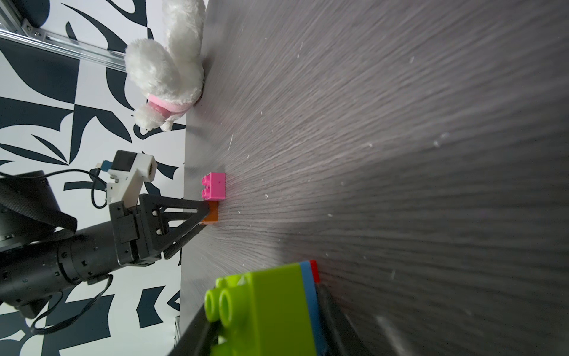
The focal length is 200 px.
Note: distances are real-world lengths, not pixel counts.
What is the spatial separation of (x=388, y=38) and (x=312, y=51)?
51mm

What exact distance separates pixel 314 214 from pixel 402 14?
0.090 m

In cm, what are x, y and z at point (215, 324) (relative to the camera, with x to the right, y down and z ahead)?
(-2.4, 5.5, 8.0)

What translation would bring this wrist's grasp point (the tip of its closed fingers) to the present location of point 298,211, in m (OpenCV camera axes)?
(0.013, -0.031, 0.031)

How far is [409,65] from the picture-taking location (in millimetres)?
74

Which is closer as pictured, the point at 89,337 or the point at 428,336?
the point at 428,336

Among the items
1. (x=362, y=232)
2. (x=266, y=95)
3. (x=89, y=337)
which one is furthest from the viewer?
(x=89, y=337)

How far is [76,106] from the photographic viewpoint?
55.9cm

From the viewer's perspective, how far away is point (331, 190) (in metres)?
0.104

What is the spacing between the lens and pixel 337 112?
0.336ft

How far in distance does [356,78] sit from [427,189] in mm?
56

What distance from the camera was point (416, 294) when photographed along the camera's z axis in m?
0.068

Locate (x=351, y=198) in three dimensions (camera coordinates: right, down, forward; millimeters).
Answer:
(35, 8, 93)

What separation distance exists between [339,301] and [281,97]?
0.128 metres

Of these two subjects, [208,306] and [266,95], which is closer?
[208,306]

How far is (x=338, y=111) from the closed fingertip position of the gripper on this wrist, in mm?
89

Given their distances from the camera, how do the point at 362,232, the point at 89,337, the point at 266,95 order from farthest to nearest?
the point at 89,337 → the point at 266,95 → the point at 362,232

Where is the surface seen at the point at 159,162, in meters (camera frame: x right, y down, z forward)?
(-0.379, -0.051, 0.647)

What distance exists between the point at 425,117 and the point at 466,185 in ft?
0.080

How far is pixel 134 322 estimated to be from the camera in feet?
1.842

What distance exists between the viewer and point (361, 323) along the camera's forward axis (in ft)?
0.281

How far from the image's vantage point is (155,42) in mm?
292

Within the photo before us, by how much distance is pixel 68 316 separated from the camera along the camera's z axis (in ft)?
1.620

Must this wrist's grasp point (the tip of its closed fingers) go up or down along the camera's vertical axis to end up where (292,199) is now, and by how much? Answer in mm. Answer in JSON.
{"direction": "up", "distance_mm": 38}

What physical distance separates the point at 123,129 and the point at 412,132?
2.476 feet

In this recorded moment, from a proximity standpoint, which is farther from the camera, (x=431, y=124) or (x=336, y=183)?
(x=336, y=183)

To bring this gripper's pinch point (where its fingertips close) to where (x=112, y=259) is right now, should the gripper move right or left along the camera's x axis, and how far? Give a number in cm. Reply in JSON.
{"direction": "left", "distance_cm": 18.1}
